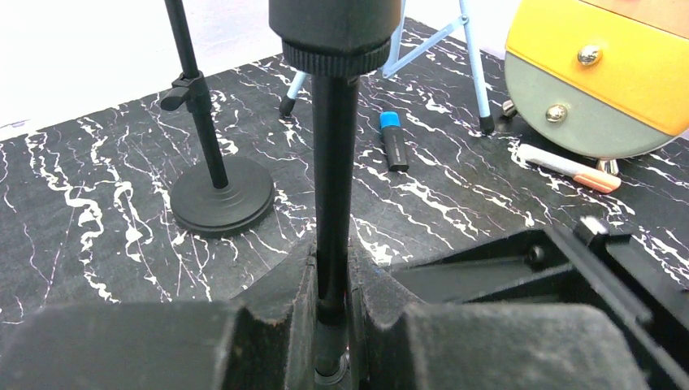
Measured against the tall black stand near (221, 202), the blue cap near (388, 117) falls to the right in the image.
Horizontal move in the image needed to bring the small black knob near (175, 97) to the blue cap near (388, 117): right.
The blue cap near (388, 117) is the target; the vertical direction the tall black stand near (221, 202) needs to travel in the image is up.
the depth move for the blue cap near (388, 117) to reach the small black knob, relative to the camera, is closer
